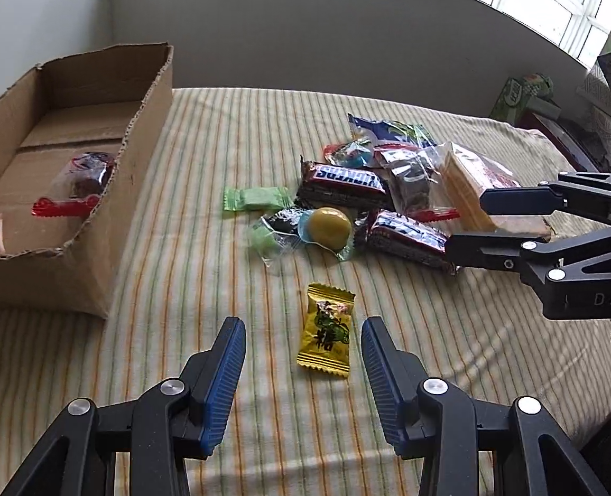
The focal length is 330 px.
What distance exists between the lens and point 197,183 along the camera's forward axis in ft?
0.739

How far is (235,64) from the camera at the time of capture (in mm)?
670

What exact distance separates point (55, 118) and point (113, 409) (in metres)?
0.327

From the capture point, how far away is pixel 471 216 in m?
0.235

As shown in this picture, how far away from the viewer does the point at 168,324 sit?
0.155 metres

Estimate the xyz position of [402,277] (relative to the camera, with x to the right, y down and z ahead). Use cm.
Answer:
(6.2, 1.9, 20.2)

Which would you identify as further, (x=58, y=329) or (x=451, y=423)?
(x=58, y=329)

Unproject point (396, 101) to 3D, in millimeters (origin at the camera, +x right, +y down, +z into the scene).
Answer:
(256, -408, 819)

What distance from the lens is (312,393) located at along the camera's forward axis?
14.8cm

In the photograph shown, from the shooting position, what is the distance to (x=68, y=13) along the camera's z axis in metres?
0.321

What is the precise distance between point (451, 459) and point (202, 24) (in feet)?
2.600

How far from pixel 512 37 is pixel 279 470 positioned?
3.546 feet

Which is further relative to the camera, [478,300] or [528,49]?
[528,49]

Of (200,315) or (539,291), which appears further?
(200,315)

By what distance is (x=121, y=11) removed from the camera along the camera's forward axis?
48.9 centimetres

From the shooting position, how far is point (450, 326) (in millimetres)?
184

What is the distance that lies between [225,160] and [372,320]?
0.606 feet
